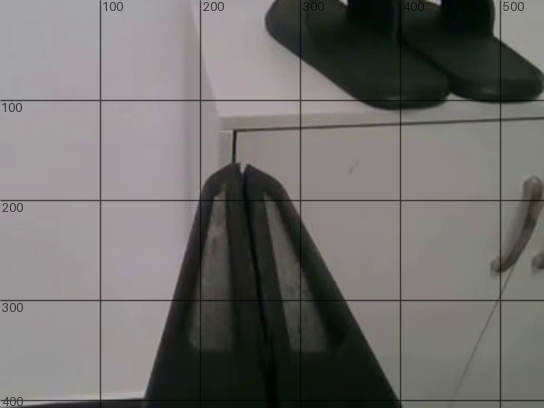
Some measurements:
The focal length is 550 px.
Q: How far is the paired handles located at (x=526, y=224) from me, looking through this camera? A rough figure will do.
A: Roughly 442mm
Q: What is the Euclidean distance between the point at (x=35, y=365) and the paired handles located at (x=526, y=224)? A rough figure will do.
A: Roughly 709mm
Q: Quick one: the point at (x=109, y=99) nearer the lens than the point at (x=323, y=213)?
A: No
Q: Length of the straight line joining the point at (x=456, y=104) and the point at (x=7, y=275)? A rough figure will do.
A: Roughly 600mm
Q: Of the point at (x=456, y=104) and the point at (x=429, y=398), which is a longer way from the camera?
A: The point at (x=429, y=398)
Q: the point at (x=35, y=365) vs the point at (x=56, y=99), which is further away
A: The point at (x=35, y=365)
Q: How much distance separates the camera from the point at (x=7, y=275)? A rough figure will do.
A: Roughly 703mm
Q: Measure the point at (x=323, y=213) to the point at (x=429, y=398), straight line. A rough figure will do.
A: Roughly 295mm
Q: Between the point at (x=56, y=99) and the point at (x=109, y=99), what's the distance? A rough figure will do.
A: Roughly 59mm
